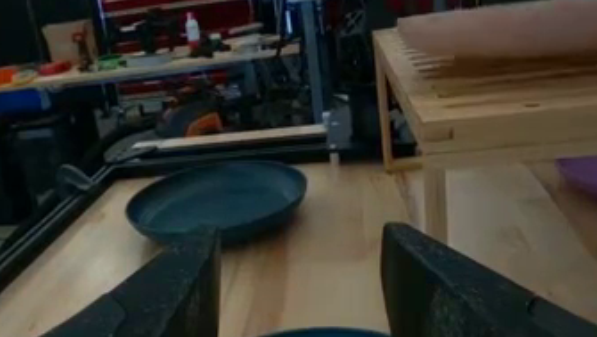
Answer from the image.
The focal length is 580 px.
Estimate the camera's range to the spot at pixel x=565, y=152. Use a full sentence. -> Measured from the camera, the spot at pixel x=565, y=152 is 0.303 meters away.
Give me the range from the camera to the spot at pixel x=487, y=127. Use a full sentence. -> The camera sees the spot at pixel x=487, y=127 at a depth of 0.302 meters.
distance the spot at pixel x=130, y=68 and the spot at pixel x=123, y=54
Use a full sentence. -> The spot at pixel x=130, y=68 and the spot at pixel x=123, y=54 sit about 0.455 meters from each other.
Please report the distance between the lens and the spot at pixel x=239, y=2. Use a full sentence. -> The depth of the spot at pixel x=239, y=2 is 3.619 meters.
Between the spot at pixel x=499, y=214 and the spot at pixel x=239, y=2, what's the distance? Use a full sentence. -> The 3D distance between the spot at pixel x=499, y=214 and the spot at pixel x=239, y=2 comes to 3.295 meters.
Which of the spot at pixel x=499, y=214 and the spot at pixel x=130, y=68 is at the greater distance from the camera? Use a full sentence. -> Between the spot at pixel x=499, y=214 and the spot at pixel x=130, y=68, the object deeper in the scene is the spot at pixel x=130, y=68.
